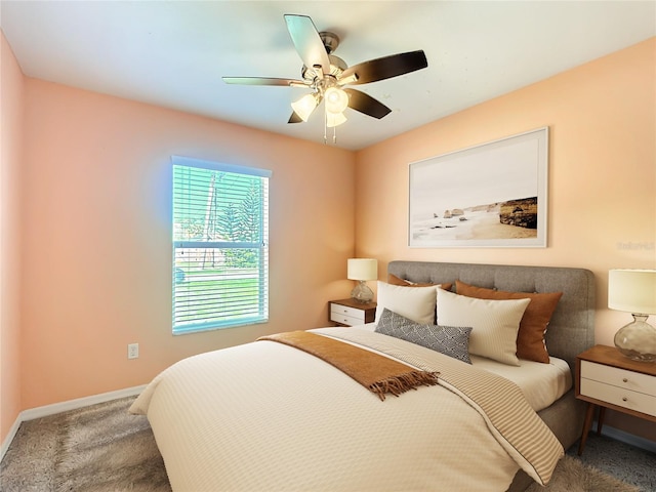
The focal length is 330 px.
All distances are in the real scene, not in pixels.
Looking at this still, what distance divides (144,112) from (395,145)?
2.46 metres

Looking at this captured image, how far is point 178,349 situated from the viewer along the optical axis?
305 cm

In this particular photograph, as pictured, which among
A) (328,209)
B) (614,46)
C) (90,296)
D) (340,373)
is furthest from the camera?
(328,209)

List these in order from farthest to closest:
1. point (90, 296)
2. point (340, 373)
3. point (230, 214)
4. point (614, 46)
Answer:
point (230, 214) → point (90, 296) → point (614, 46) → point (340, 373)

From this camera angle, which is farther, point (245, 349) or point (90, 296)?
point (90, 296)

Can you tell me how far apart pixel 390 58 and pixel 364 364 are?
5.05 ft

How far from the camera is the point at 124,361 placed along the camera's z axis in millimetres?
2803

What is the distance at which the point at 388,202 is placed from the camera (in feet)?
12.4

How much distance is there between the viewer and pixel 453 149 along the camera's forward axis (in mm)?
3082

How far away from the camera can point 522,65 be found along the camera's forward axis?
7.45 feet

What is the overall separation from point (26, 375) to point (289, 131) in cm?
302

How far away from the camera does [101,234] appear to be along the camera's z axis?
271cm

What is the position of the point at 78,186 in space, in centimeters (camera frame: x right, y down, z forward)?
(-196, -47, 262)

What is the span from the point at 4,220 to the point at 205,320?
1.65m

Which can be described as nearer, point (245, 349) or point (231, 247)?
point (245, 349)

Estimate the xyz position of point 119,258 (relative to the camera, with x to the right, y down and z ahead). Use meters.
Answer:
(-1.73, 0.11, 2.78)

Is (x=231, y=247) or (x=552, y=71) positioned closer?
(x=552, y=71)

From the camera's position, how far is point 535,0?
171cm

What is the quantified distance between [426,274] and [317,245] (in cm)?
134

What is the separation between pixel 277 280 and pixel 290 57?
2153mm

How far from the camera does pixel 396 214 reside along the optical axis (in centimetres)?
368

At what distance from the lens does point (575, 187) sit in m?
2.33

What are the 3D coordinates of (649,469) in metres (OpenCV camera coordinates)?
(1.81, 1.26, 1.88)
